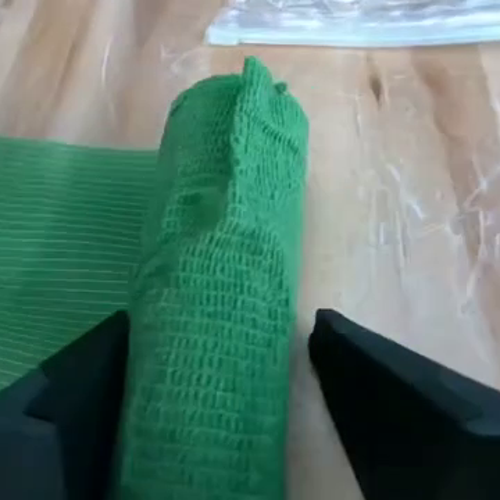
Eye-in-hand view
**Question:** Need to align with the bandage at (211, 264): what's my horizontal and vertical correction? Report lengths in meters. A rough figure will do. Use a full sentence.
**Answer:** The planar move that aligns the end effector with the bandage at (211, 264) is 0.01 metres left and 0.02 metres up.

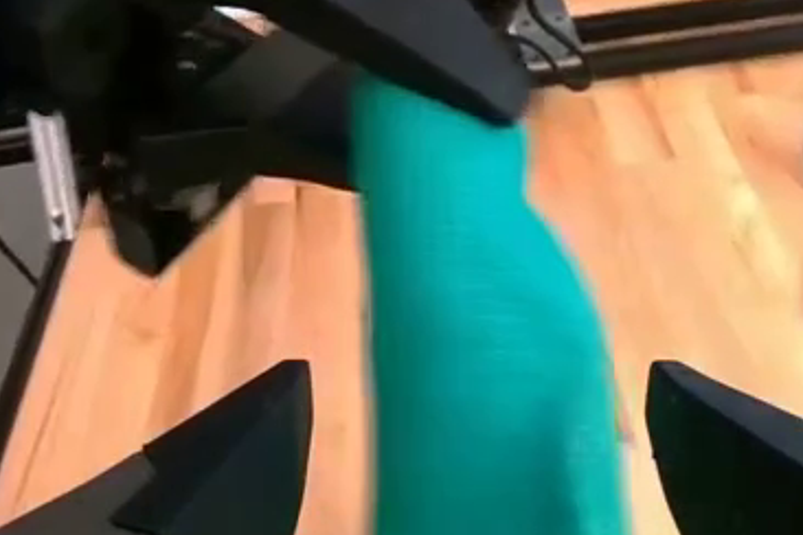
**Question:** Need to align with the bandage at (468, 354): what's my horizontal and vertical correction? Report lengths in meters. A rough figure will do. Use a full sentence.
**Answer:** The planar move that aligns the end effector with the bandage at (468, 354) is 0.00 metres left and 0.01 metres up.

